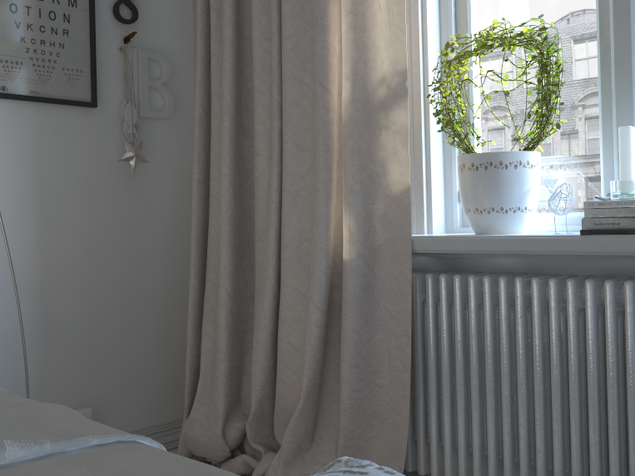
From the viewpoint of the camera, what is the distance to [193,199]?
2383 mm

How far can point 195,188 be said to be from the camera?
2.38 meters

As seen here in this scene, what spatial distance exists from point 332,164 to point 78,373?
1127 millimetres

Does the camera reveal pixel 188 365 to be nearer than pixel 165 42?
Yes

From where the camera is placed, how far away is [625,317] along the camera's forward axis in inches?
63.5

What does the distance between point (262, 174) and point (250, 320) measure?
1.53 ft

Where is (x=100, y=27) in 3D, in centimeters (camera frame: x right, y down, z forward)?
(-74, -71, 248)

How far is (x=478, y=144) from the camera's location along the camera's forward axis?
202 cm

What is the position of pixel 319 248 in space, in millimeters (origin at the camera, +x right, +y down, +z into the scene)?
(4, 28, 2004)

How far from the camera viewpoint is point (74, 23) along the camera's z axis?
2.40 meters

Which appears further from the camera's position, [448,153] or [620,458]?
[448,153]

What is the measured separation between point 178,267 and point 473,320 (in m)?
1.24

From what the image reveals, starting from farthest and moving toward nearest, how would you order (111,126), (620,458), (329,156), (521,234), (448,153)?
1. (111,126)
2. (448,153)
3. (329,156)
4. (521,234)
5. (620,458)

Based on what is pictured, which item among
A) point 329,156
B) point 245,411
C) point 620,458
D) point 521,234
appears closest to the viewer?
point 620,458

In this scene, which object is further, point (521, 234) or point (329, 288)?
point (329, 288)

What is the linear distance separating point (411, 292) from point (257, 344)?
0.52 m

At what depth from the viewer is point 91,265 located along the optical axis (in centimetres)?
246

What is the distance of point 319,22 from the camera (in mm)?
2001

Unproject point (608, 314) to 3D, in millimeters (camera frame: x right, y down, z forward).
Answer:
(640, 167, 1634)

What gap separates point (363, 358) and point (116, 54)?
1366 mm

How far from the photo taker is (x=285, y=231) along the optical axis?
83.8 inches

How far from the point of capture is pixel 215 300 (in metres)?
2.33

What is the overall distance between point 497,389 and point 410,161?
682 mm
